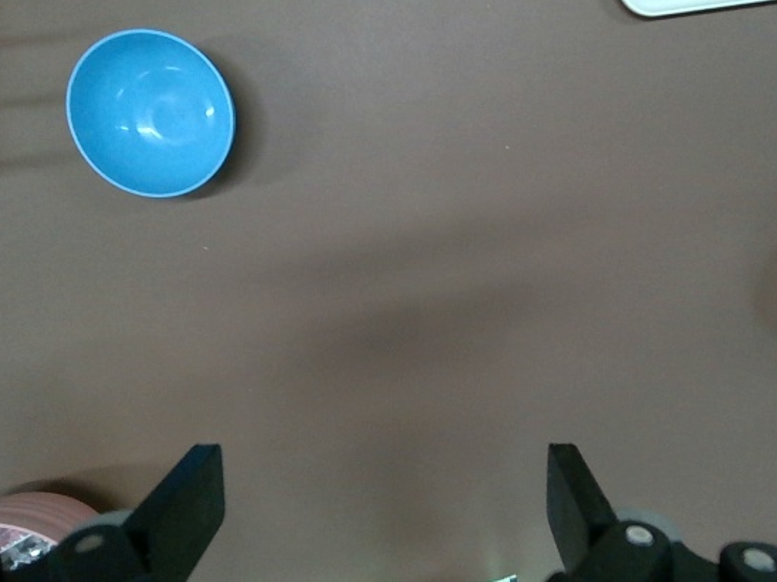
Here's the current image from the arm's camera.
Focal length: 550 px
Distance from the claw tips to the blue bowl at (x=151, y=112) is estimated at 44.1 cm.
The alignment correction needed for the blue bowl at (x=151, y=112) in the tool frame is 23.3 cm left and 15.4 cm up.
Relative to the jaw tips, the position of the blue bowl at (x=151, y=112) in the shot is higher.
